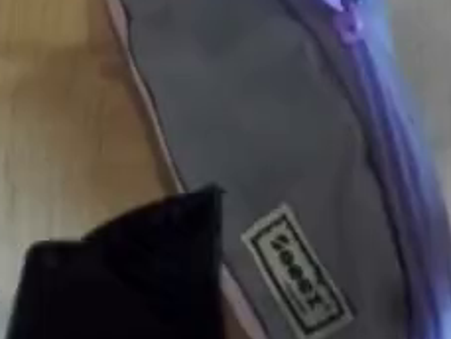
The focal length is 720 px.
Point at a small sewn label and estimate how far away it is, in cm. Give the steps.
Location: (316, 308)
Edges: (262, 218), (332, 334)
Size in the image = sqrt((332 - 262)**2 + (334 - 218)**2) = 135 px
Real size ~ 4.1 cm
Distance from the camera = focal length * real size / size in the image = 720 * 4.1 / 135 = 21.9 cm
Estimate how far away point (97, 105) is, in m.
0.284
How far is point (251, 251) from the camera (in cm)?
23.0
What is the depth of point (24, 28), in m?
0.289
